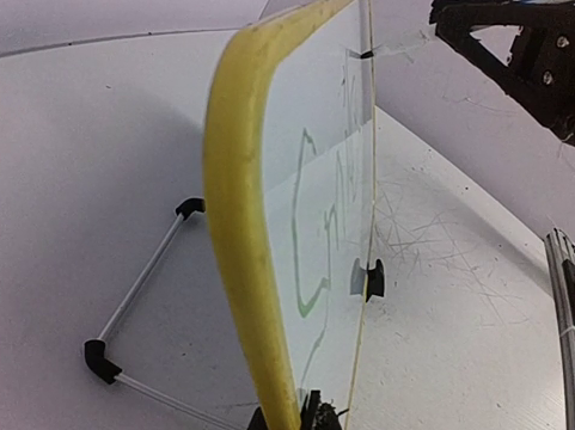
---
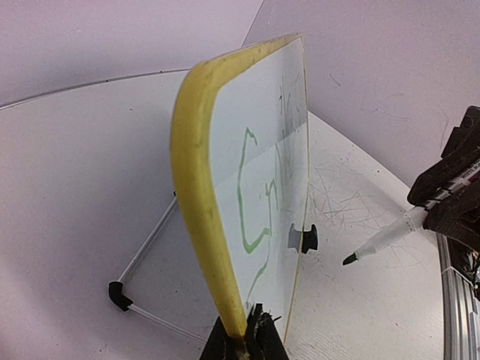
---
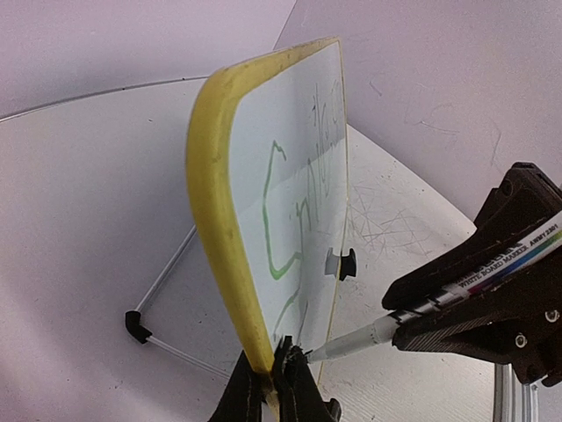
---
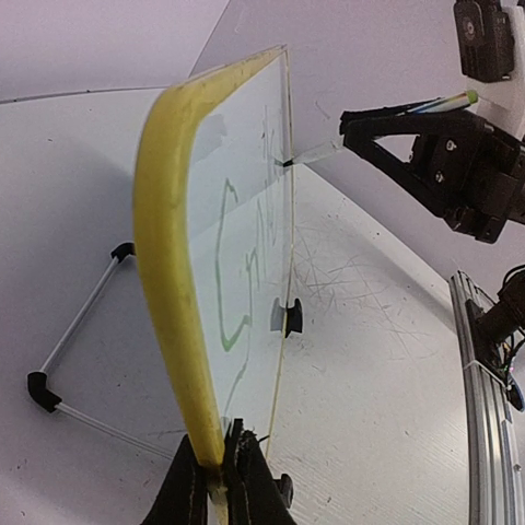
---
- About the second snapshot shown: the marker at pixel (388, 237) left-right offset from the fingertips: 6cm right
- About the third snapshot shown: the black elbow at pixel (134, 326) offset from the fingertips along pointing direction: 7cm
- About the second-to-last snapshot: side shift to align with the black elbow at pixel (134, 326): 10cm left
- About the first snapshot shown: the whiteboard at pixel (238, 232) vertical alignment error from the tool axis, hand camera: 6cm up
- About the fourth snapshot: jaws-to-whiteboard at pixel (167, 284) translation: 1cm left, 6cm up and 2cm back
